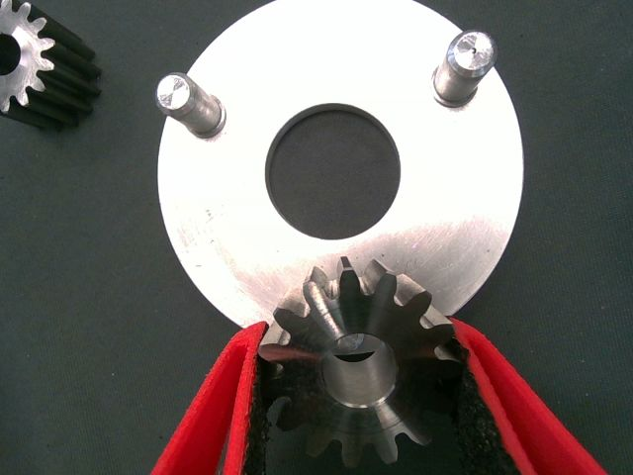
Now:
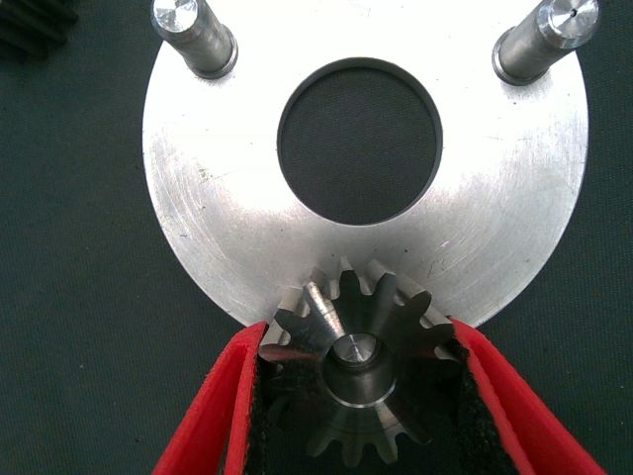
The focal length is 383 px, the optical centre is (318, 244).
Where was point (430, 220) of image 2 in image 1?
[400, 226]
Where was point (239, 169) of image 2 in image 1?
[237, 202]
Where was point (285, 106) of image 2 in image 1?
[269, 149]
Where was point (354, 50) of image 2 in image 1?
[318, 98]
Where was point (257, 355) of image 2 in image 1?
on the gripper
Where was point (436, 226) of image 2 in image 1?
[402, 234]
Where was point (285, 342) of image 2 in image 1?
on the gripper
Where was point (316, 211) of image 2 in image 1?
[305, 231]
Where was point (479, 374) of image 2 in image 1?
on the gripper
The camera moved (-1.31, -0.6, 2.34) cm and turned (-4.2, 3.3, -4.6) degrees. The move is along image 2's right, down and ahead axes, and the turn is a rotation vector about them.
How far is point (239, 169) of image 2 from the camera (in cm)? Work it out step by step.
Same point in image 1: (237, 202)
Lens distortion: small
Corrected for the turn = (237, 202) rotated by (4.2, -3.3, 4.6) degrees = (217, 165)
Shift in x = 217 - 239 = -22 px
Pixels from centre = 217 - 318 = -101 px
Depth = (focal length · move right - pixels from centre · move ahead) / shift = (383 · (-1.31) - (-101) · 2.34) / (-22) = (-501.73 - (-236.34)) / (-22) = -265.39 / (-22) = 12.1 cm
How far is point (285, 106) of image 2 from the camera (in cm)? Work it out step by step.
Same point in image 1: (269, 149)
Lens distortion: small
Corrected for the turn = (269, 149) rotated by (4.2, -3.3, 4.6) degrees = (254, 113)
Shift in x = 254 - 285 = -31 px
Pixels from centre = 254 - 318 = -64 px
Depth = (focal length · move right - pixels from centre · move ahead) / shift = (383 · (-1.31) - (-64) · 2.34) / (-31) = (-501.73 - (-149.76)) / (-31) = -351.97 / (-31) = 11.4 cm
